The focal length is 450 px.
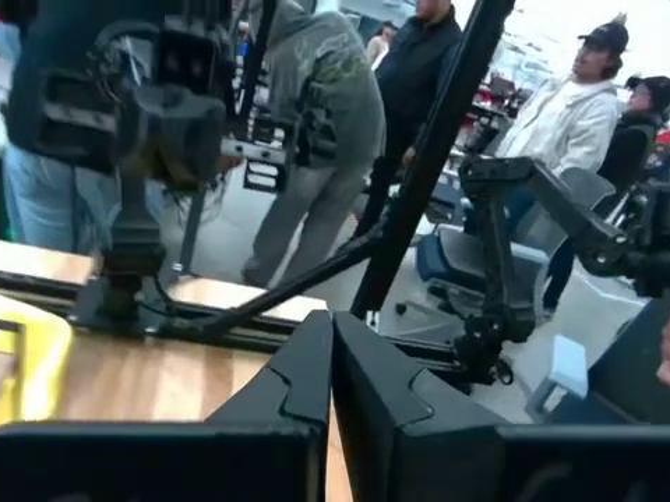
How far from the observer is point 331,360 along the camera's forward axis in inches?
3.11

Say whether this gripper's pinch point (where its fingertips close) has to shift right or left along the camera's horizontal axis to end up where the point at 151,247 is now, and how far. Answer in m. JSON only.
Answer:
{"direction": "left", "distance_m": 0.251}

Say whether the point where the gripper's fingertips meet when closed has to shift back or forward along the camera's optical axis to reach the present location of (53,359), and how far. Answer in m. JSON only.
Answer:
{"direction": "forward", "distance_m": 0.421}

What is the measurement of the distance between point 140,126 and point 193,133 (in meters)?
0.039

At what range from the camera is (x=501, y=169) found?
0.747m

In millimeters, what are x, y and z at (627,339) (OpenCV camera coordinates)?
(825, 252, 1344)

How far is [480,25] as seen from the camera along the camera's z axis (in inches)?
21.07

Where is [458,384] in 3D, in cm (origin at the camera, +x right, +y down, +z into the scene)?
(22.3, 24.3, 84.0)

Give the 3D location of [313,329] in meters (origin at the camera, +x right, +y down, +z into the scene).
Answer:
(-0.005, 0.016, 0.091)

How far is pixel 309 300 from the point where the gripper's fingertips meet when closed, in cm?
78.5

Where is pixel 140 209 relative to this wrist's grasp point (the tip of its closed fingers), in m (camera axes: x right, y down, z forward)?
(-0.260, -0.075, 0.470)

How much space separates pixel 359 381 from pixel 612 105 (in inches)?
90.91

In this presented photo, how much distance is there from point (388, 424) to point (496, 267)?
76.7 cm

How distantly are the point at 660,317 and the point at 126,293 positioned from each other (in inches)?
53.73

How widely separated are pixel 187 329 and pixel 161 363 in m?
0.069

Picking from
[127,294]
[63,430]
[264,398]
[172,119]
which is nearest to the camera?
[63,430]

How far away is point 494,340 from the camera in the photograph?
0.801m

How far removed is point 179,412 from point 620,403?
4.136 ft

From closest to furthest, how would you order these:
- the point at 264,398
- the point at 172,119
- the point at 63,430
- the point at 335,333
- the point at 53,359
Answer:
the point at 63,430 → the point at 264,398 → the point at 335,333 → the point at 172,119 → the point at 53,359

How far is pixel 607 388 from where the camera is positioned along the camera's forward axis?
4.427ft

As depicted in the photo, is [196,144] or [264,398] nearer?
[264,398]

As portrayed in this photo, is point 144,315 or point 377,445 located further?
point 144,315

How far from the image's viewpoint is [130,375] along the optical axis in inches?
23.04

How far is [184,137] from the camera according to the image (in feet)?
1.025

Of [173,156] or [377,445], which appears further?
[173,156]

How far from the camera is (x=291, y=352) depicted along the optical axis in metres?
0.080

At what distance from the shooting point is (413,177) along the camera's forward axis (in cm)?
61.3
